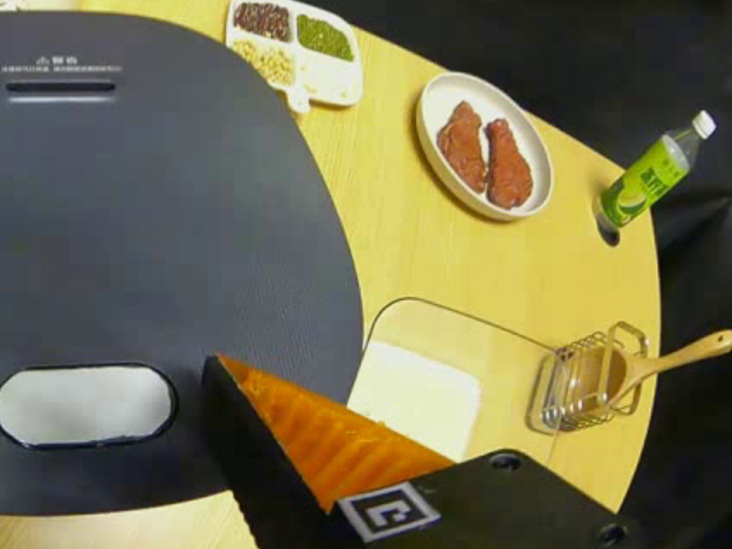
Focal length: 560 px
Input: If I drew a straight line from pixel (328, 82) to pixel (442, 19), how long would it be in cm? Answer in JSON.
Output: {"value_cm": 36.0}
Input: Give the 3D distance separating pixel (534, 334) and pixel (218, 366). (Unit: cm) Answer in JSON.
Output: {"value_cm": 42.6}
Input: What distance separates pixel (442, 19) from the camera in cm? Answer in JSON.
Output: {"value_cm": 74.7}
